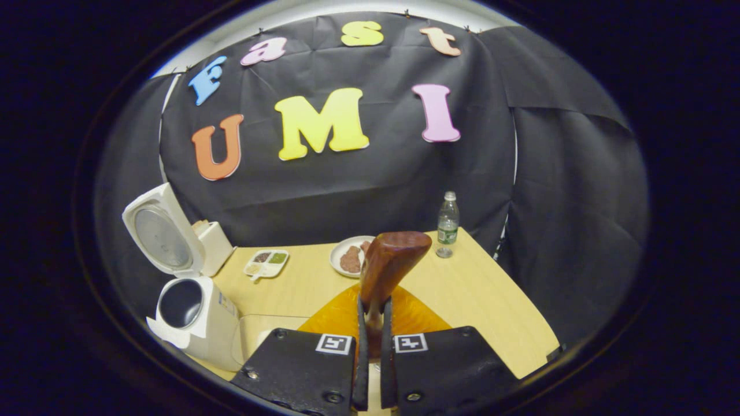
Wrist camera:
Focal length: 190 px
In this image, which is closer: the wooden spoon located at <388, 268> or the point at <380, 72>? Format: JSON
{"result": "wooden spoon located at <388, 268>"}
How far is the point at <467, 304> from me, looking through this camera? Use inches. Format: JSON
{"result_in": 14.0}
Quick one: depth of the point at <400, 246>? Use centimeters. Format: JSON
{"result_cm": 8.5}
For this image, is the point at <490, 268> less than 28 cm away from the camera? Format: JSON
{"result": false}
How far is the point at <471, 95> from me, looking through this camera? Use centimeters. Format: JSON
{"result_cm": 63.2}
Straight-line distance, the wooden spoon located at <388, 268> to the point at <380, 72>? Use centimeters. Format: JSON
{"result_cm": 87.1}
